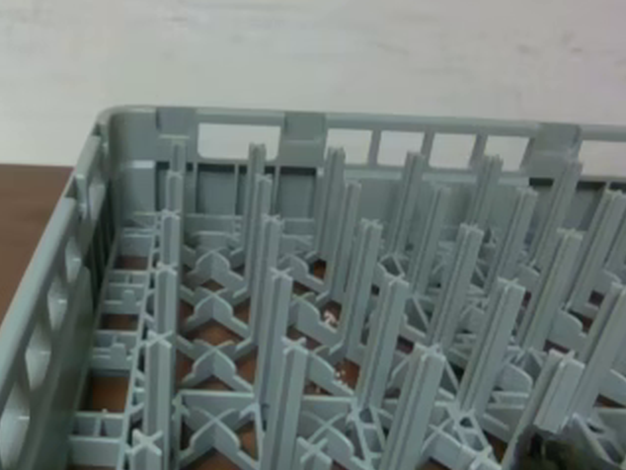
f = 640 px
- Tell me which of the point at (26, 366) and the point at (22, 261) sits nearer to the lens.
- The point at (26, 366)
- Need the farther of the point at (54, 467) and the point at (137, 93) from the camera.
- The point at (137, 93)
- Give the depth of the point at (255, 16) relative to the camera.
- 55.0 centimeters
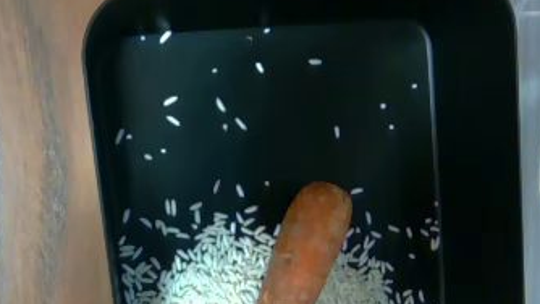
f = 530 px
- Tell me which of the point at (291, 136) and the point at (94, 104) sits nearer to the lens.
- The point at (94, 104)
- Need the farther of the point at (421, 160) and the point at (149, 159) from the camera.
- The point at (421, 160)
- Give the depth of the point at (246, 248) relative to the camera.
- 24.3 centimeters
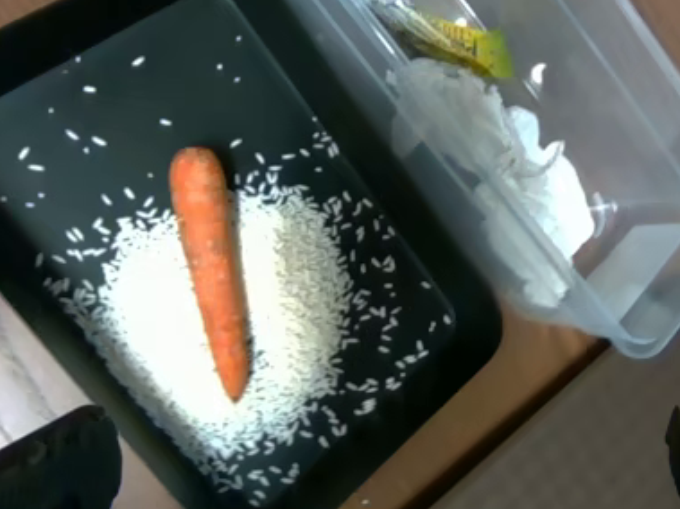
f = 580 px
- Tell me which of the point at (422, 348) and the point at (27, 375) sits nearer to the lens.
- The point at (27, 375)
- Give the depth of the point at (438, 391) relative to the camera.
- 32.8 centimeters
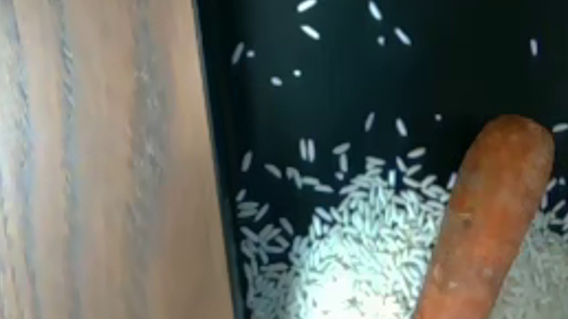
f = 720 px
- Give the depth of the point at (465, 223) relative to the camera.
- 22.5 centimeters
